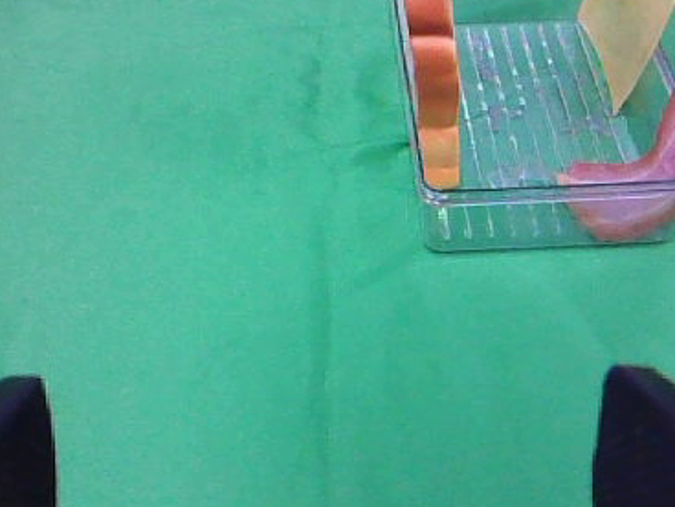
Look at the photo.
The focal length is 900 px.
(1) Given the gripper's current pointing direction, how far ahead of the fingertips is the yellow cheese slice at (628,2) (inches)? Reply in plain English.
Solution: To be level with the yellow cheese slice at (628,2), the gripper must still advance 15.1 inches.
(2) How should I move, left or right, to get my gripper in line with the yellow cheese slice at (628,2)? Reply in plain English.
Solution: For alignment with the yellow cheese slice at (628,2), the direction of travel is right.
